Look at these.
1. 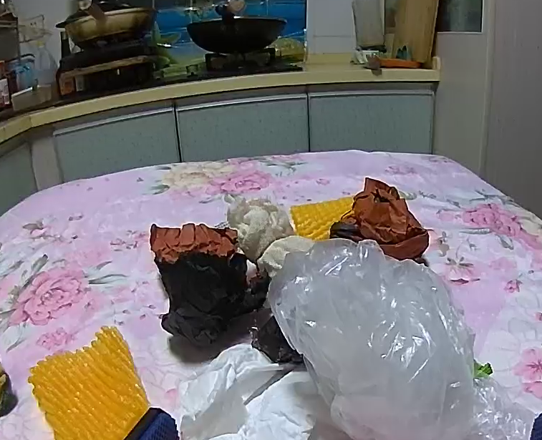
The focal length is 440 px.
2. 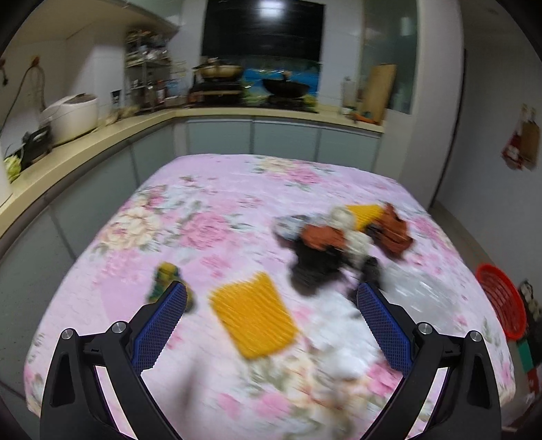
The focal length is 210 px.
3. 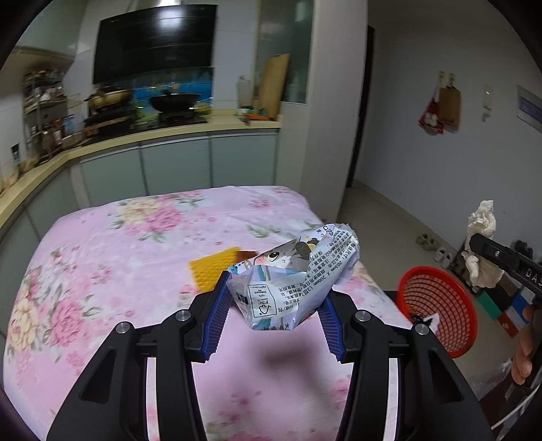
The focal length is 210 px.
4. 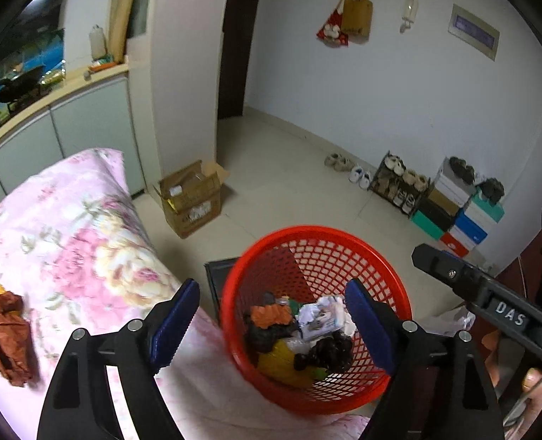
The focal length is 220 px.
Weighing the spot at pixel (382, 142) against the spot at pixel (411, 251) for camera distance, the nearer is the spot at pixel (411, 251).
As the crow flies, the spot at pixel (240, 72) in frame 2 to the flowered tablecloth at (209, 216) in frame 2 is 1187 millimetres.
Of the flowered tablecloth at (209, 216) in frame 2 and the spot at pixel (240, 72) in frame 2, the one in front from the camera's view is the flowered tablecloth at (209, 216) in frame 2.
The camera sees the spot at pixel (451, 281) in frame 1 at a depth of 306 millimetres.
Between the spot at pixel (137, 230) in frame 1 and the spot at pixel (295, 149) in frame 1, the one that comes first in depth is the spot at pixel (137, 230) in frame 1.
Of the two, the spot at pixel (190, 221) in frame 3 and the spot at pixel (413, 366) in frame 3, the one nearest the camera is the spot at pixel (413, 366) in frame 3.
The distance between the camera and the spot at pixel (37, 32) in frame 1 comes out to 1465 millimetres.
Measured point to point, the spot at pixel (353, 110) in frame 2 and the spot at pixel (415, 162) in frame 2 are 732 millimetres apart.
